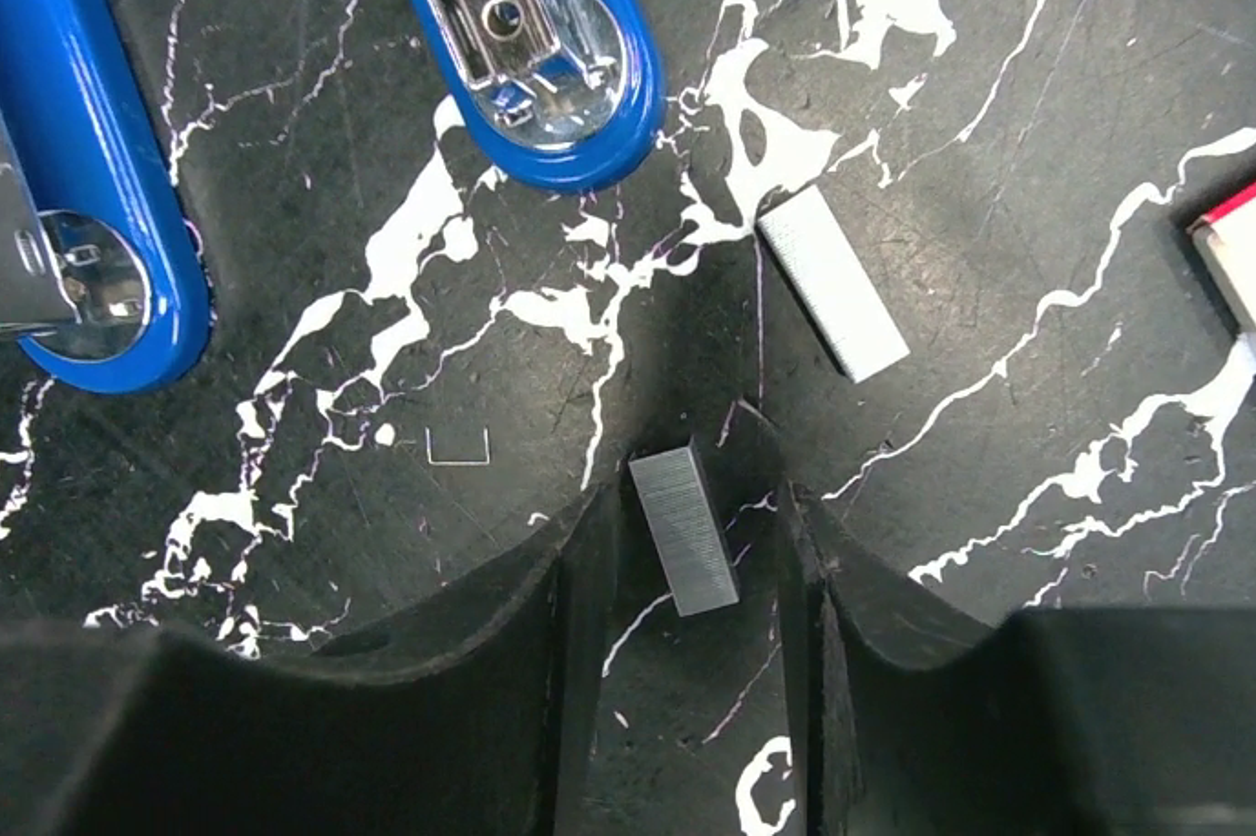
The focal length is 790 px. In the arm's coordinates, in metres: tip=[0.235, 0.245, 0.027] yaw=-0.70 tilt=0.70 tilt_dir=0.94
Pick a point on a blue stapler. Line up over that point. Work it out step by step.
Blue stapler: at (81, 269)
Going straight down, the gripper lands at: (697, 487)
Offset right in the picture ≈ -0.113 m
Offset up in the picture ≈ 0.043 m
Picture right, in the arm's axes = (cos(yaw), sin(yaw)) = (cos(-0.70), sin(-0.70)) = (0.765, -0.644)
Picture up, in the arm's axes = (-sin(yaw), cos(yaw)) = (0.644, 0.765)
Move = offset right × picture right + offset up × picture up = -0.113 × (0.765, -0.644) + 0.043 × (0.644, 0.765) = (-0.059, 0.106) m
Goal = tip + move = (0.235, 0.245) + (-0.059, 0.106) = (0.176, 0.351) m
Distance to move = √((-0.059)² + 0.106²) = 0.121 m
Lined up to begin with (within 0.02 m)? 0.121 ≥ 0.02, so no
